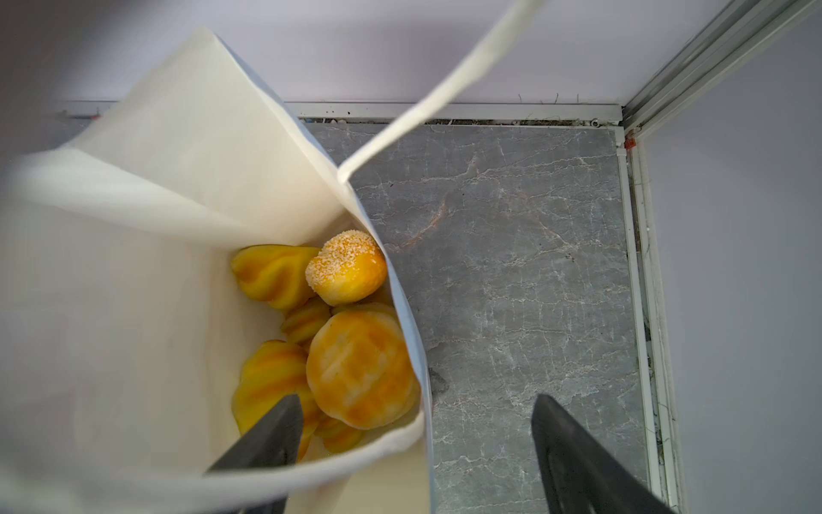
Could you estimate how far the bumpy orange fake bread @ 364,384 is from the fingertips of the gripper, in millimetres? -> Around 108 millimetres
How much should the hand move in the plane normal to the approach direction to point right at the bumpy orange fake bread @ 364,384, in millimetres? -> 32 millimetres left, 75 millimetres down
